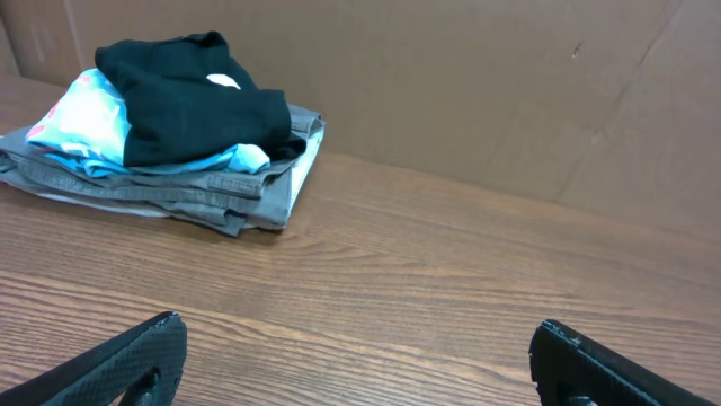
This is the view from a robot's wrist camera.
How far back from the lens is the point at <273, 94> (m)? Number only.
0.372
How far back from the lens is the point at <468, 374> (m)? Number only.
0.293
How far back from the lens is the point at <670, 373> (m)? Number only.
0.347
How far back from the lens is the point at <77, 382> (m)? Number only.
0.060
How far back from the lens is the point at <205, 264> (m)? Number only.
0.327
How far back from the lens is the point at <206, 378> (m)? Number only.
0.241
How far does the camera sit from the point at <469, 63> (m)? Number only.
0.525
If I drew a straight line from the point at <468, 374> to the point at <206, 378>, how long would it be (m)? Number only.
0.197
